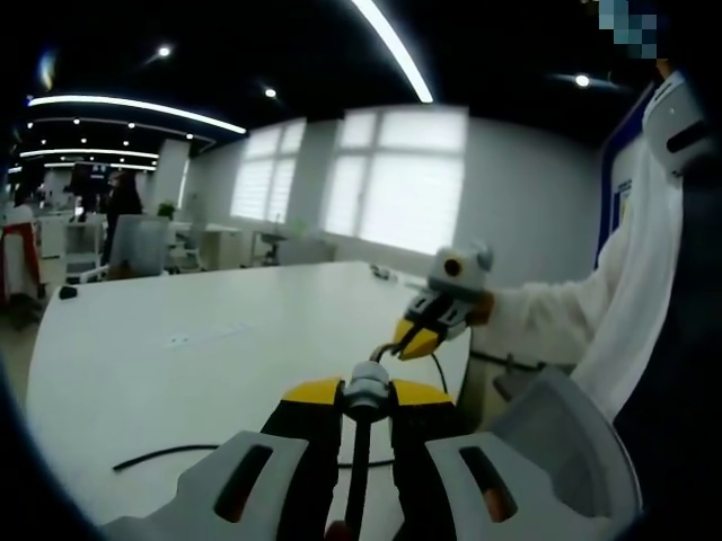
Depth check: which is nearer the camera, the spot at pixel (271, 229) or the gland at (367, 389)?

The gland at (367, 389)

in the picture how much farther away the spot at pixel (219, 149) is than the spot at pixel (382, 329)
No need to be exact.

3.2 m

Distance of the spot at pixel (337, 140) from the lens? No need to be exact.

2.8 m

Estimate the distance from the camera to the spot at pixel (288, 227). No need to be exact.

3.3 m

